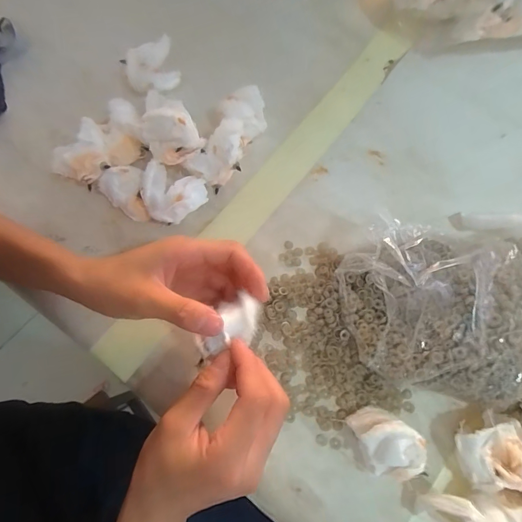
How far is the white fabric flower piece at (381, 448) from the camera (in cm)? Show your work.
Edge pixels: (370, 406), (407, 480)
Real size ≈ 7.0 cm
Size in pixels = √((407 − 370)² + (480 − 406)²) = 83 px
Focal length ≈ 360 px
Depth = focal length × real size / size in pixels = 360 × 7.0 / 83 = 30.4 cm
